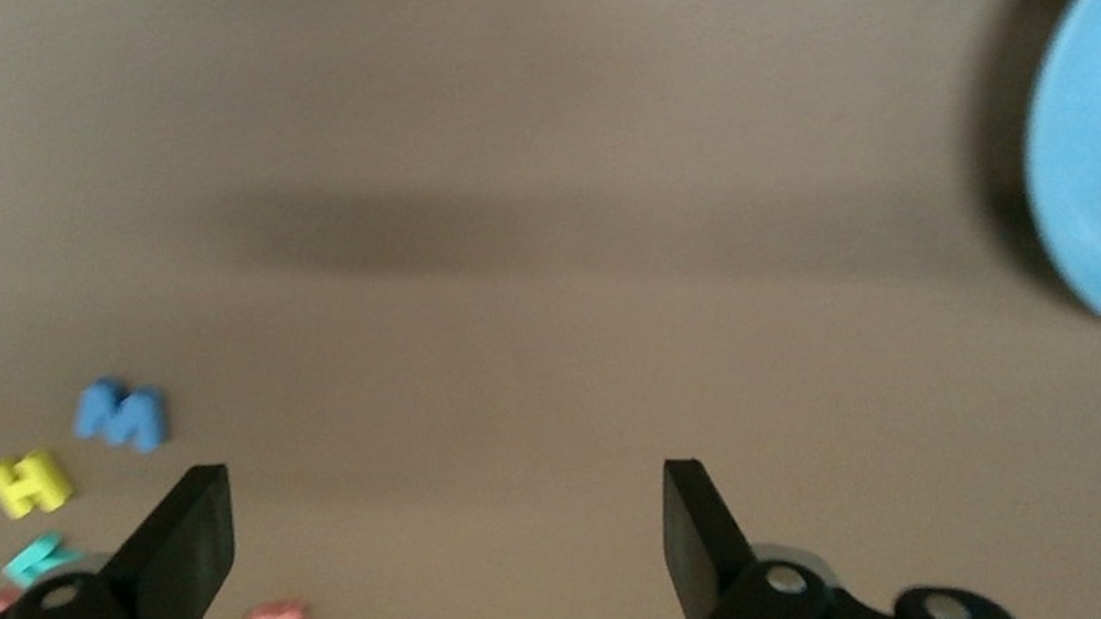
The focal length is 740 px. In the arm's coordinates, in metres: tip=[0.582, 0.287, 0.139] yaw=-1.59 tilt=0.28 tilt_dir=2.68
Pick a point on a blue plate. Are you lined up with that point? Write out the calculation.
Blue plate: pixel (1065, 116)
Going straight down, the gripper lands at: (510, 226)
Offset right in the picture ~ 0.189 m
Offset up in the picture ~ 0.053 m
Picture right, in the arm's axes = (cos(yaw), sin(yaw)) = (cos(-1.59), sin(-1.59)) = (-0.019, -1.000)
Picture up, in the arm's axes = (-sin(yaw), cos(yaw)) = (1.000, -0.019)
Move = offset right * picture right + offset up * picture up = 0.189 * (-0.019, -1.000) + 0.053 * (1.000, -0.019) = (0.049, -0.190) m
Goal = tip + move = (0.582, 0.287) + (0.049, -0.190) = (0.631, 0.097) m
Distance to move = sqrt(0.049**2 + (-0.190)**2) = 0.196 m
Lined up (within 0.02 m)? 0.196 >= 0.02, so no
